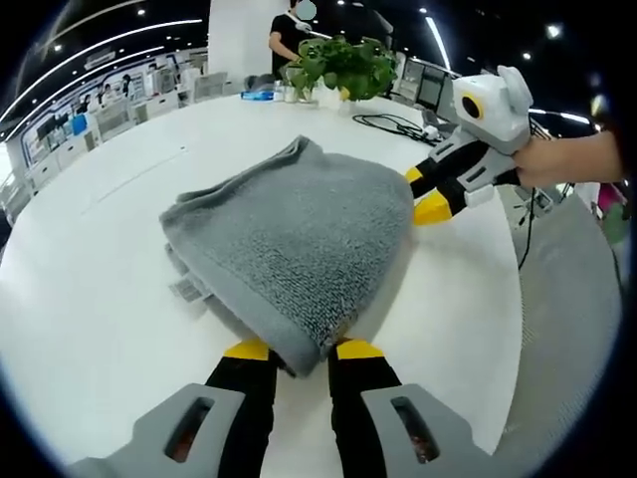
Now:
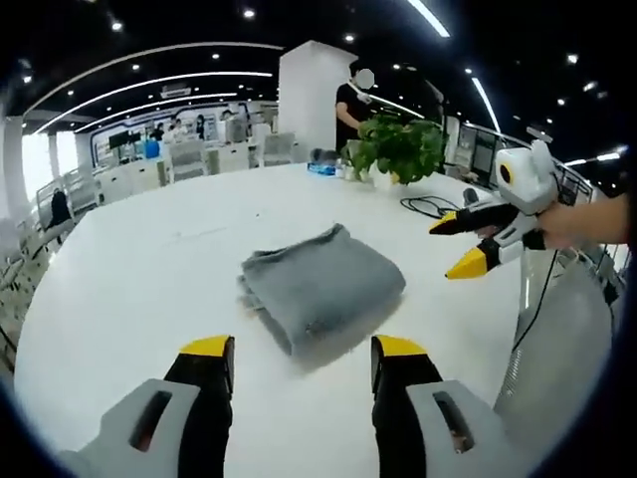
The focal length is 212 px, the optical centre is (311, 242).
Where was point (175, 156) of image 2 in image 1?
[102, 122]
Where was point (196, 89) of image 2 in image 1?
[121, 50]
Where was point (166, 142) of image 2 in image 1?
[92, 112]
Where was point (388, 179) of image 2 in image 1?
[336, 97]
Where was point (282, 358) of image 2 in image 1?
hidden
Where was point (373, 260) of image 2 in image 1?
[345, 170]
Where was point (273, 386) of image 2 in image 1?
hidden
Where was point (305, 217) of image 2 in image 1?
[241, 139]
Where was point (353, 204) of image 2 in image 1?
[299, 122]
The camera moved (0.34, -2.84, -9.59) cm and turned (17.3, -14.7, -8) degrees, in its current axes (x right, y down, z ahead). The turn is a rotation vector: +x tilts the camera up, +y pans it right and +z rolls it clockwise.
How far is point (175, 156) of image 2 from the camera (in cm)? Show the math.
Same point in image 1: (102, 122)
Lens distortion: too large to triangulate
Depth ~ 203.8 cm
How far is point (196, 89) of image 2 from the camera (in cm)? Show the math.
Same point in image 1: (121, 50)
Lens distortion: too large to triangulate
Depth ~ 406.2 cm
